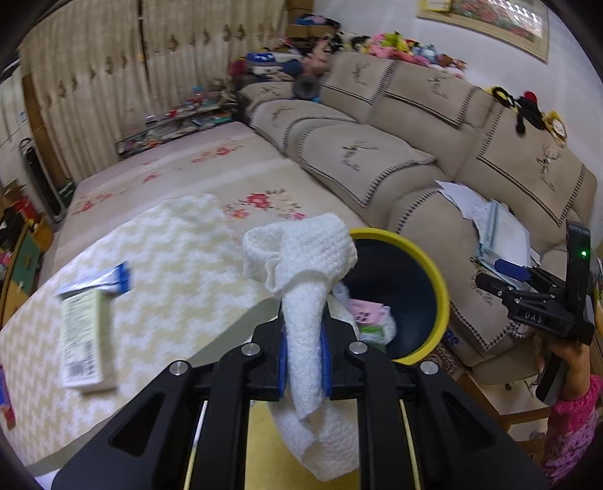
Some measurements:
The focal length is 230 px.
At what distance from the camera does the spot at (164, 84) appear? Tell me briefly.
The depth is 168 cm.
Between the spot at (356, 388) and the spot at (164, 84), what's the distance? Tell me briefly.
Somewhere around 281 cm.
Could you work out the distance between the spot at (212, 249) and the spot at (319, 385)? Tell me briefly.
That's roughly 22 cm.
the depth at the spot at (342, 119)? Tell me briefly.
I'd estimate 140 cm.
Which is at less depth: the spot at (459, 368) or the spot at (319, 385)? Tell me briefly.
The spot at (319, 385), by the look of it.
